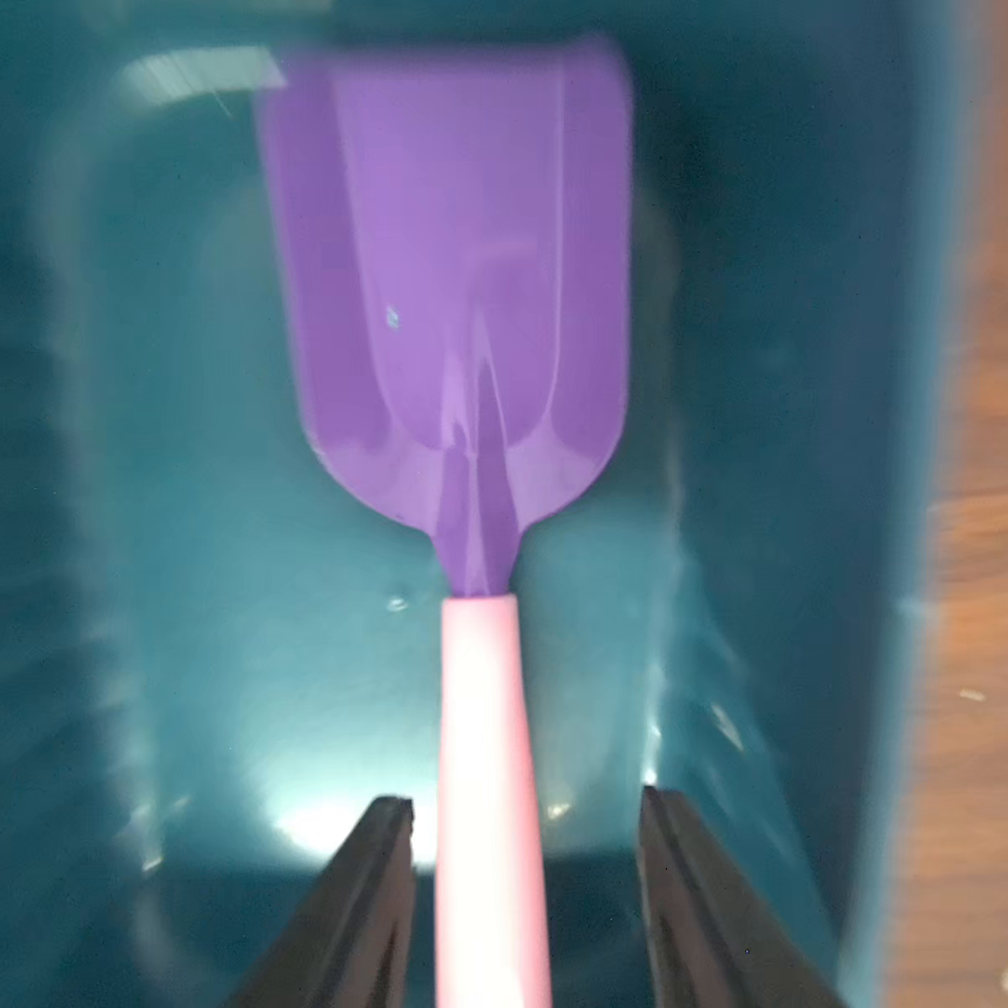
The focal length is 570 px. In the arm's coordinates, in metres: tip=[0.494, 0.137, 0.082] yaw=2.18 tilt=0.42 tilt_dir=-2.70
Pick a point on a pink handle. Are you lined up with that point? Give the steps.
Pink handle: pixel (485, 757)
Going straight down, the gripper lands at: (497, 764)
Error right in the picture: about -0.002 m
Error up in the picture: about 0.002 m
Picture right, in the arm's axes = (cos(yaw), sin(yaw)) = (cos(2.18), sin(2.18)) = (-0.572, 0.820)
Picture up, in the arm's axes = (-sin(yaw), cos(yaw)) = (-0.820, -0.572)
Move = error right * picture right + error up * picture up = -0.002 * (-0.572, 0.820) + 0.002 * (-0.820, -0.572) = (0.000, -0.003) m
Goal = tip + move = (0.494, 0.137) + (0.000, -0.003) = (0.494, 0.134) m
Length of the move = sqrt(0.000^2 + (-0.003)^2) = 0.003 m
Lined up (within 0.02 m)? 0.003 < 0.02, so yes
